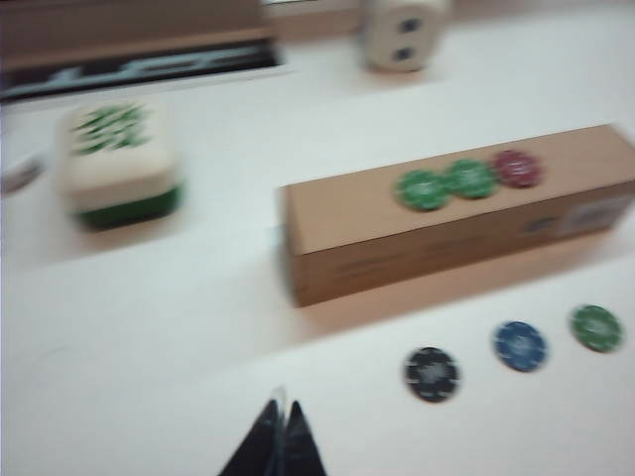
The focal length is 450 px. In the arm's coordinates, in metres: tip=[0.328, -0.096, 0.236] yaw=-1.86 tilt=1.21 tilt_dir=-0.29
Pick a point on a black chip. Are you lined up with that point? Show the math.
Black chip: at (432, 373)
Going straight down, the gripper lands: below the image
Offset right in the image ≈ 0.081 m
Offset up in the image ≈ 0.103 m
Image right, in the arm's axes = (cos(yaw), sin(yaw)) = (cos(-1.86), sin(-1.86)) = (-0.285, -0.958)
Image up, in the arm's axes = (-sin(yaw), cos(yaw)) = (0.958, -0.285)
Move = offset right * image right + offset up * image up = 0.081 * (-0.285, -0.958) + 0.103 * (0.958, -0.285) = (0.076, -0.107) m
Target = tip + move = (0.328, -0.096) + (0.076, -0.107) = (0.404, -0.203) m
Length of the move = sqrt(0.076^2 + (-0.107)^2) = 0.131 m
Lined up (within 0.02 m)? 0.131 >= 0.02, so no
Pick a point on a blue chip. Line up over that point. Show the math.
Blue chip: at (521, 345)
Going straight down, the gripper lands: below the image
Offset right in the image ≈ 0.150 m
Offset up in the image ≈ 0.126 m
Image right, in the arm's axes = (cos(yaw), sin(yaw)) = (cos(-1.86), sin(-1.86)) = (-0.285, -0.958)
Image up, in the arm's axes = (-sin(yaw), cos(yaw)) = (0.958, -0.285)
Move = offset right * image right + offset up * image up = 0.150 * (-0.285, -0.958) + 0.126 * (0.958, -0.285) = (0.078, -0.180) m
Target = tip + move = (0.328, -0.096) + (0.078, -0.180) = (0.406, -0.276) m
Length of the move = sqrt(0.078^2 + (-0.180)^2) = 0.196 m
Lined up to begin with (within 0.02 m)? 0.196 >= 0.02, so no
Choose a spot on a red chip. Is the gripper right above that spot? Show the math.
Red chip: at (518, 167)
Going straight down, the gripper lands: below the image
Offset right in the image ≈ 0.152 m
Offset up in the image ≈ 0.235 m
Image right, in the arm's axes = (cos(yaw), sin(yaw)) = (cos(-1.86), sin(-1.86)) = (-0.285, -0.958)
Image up, in the arm's axes = (-sin(yaw), cos(yaw)) = (0.958, -0.285)
Move = offset right * image right + offset up * image up = 0.152 * (-0.285, -0.958) + 0.235 * (0.958, -0.285) = (0.182, -0.213) m
Target = tip + move = (0.328, -0.096) + (0.182, -0.213) = (0.510, -0.309) m
Length of the move = sqrt(0.182^2 + (-0.213)^2) = 0.280 m
Lined up (within 0.02 m)? 0.280 >= 0.02, so no
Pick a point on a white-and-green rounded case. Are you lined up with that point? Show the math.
White-and-green rounded case: at (117, 167)
Going straight down, the gripper lands: below the image
Offset right in the image ≈ -0.153 m
Offset up in the image ≈ 0.230 m
Image right, in the arm's axes = (cos(yaw), sin(yaw)) = (cos(-1.86), sin(-1.86)) = (-0.285, -0.958)
Image up, in the arm's axes = (-sin(yaw), cos(yaw)) = (0.958, -0.285)
Move = offset right * image right + offset up * image up = -0.153 * (-0.285, -0.958) + 0.230 * (0.958, -0.285) = (0.264, 0.081) m
Target = tip + move = (0.328, -0.096) + (0.264, 0.081) = (0.592, -0.015) m
Length of the move = sqrt(0.264^2 + 0.081^2) = 0.276 m
Lined up (within 0.02 m)? 0.276 >= 0.02, so no
